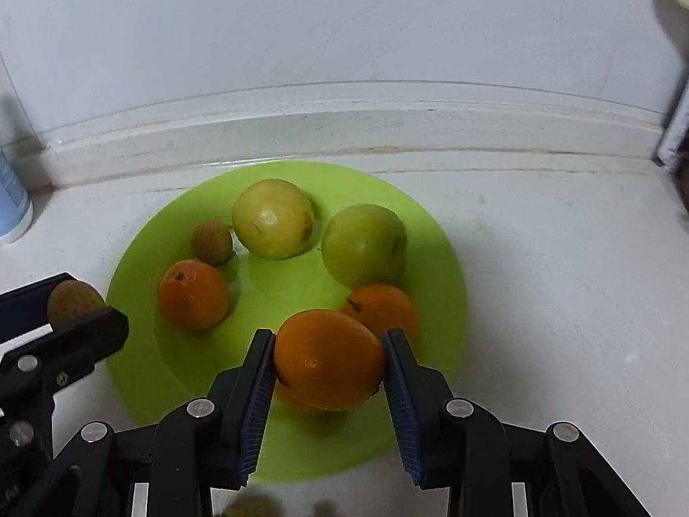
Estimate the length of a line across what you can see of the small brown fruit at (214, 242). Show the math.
True size ≈ 2.7 cm
Opposite edges: (191, 248), (232, 239)
Size in the image = √((232 - 191)² + (248 - 239)²) = 42 px
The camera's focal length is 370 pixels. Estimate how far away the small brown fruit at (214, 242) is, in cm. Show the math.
Depth = focal length · true size / size in the image = 370 · 2.7 / 42 = 23.8 cm
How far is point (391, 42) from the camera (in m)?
0.258
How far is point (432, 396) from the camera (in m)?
0.084
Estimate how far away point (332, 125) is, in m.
0.300
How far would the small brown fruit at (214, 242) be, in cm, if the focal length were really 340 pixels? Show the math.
Depth = focal length · true size / size in the image = 340 · 2.7 / 42 = 21.9 cm
